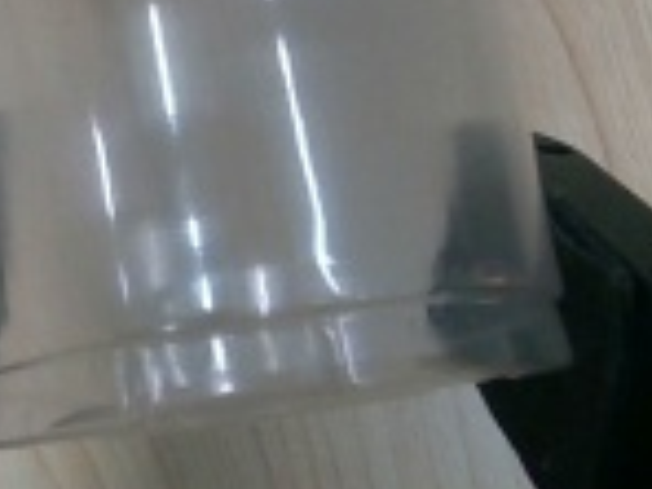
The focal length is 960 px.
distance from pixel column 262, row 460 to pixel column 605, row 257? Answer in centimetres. Around 11 cm
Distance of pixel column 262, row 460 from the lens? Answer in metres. Around 0.18 m
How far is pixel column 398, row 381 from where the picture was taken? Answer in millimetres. Around 76 mm
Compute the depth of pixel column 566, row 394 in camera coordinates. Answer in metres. Around 0.09 m
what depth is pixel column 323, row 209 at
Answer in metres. Around 0.07 m
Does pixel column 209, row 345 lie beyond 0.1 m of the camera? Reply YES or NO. NO
